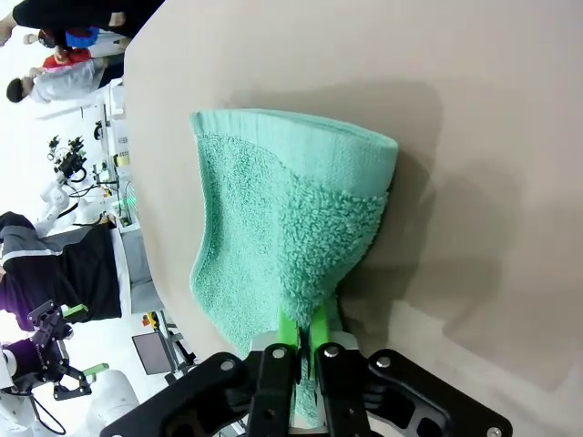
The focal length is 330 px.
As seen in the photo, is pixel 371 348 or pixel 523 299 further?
pixel 371 348

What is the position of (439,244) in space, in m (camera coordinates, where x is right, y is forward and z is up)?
(0.059, 0.124, -0.008)

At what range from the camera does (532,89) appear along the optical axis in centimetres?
7.8

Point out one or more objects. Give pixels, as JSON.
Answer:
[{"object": "green towel", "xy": [291, 219]}]

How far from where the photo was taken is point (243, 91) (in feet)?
0.715

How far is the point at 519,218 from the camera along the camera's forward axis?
94 millimetres

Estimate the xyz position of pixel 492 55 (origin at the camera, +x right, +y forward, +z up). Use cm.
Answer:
(6.7, 8.6, 5.7)

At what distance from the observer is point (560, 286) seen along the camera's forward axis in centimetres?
8.4

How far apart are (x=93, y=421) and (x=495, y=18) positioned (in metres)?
0.939

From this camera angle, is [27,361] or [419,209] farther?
[27,361]

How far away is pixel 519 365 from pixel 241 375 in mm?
106

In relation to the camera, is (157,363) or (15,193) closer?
(157,363)

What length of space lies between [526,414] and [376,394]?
0.077 metres

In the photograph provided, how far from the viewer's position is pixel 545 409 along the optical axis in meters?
0.089

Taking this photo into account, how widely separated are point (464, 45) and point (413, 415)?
12.3 centimetres

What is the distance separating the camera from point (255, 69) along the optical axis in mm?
201

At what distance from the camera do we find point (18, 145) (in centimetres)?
285.0

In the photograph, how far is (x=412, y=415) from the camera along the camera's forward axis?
0.083 m
